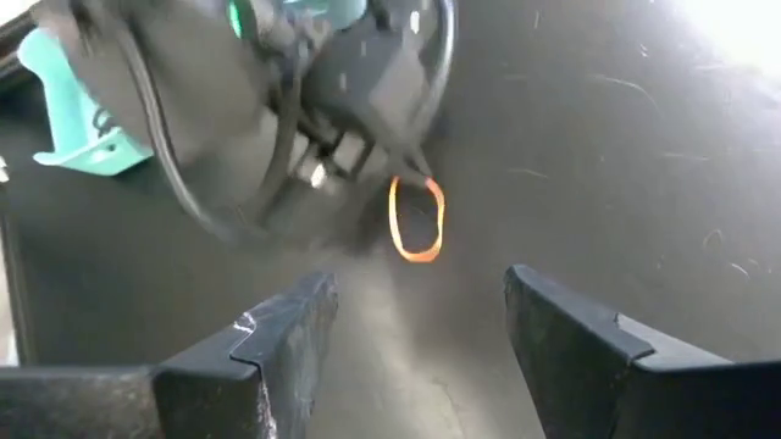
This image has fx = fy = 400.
what's the forward distance to the teal basket at (99,153) from the fingertips along the gripper's pointing direction
Options: 24.9 cm | 45.6 cm
Answer: 24.9 cm
Does the teal basket at (99,153) lie left or right of the jaws?
Options: left | right
Answer: left
